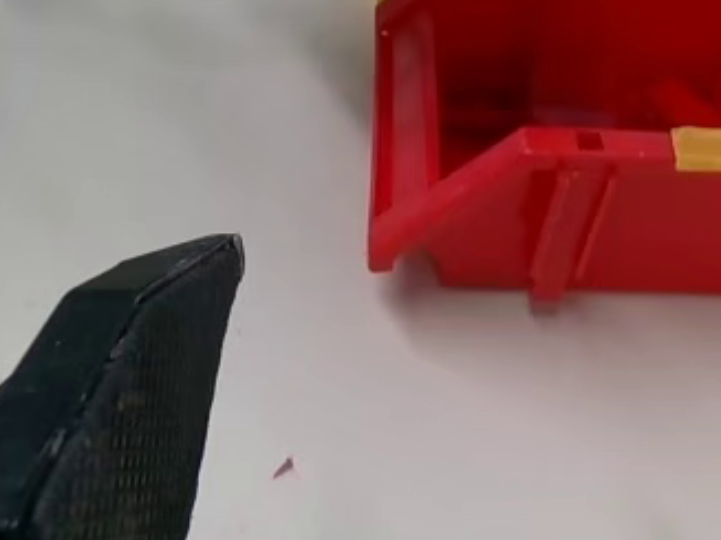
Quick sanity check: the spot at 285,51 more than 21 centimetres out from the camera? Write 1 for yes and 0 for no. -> 1
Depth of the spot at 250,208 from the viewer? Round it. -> Around 29 centimetres
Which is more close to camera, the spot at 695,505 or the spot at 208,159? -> The spot at 695,505
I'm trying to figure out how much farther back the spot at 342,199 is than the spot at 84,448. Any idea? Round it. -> Around 23 centimetres
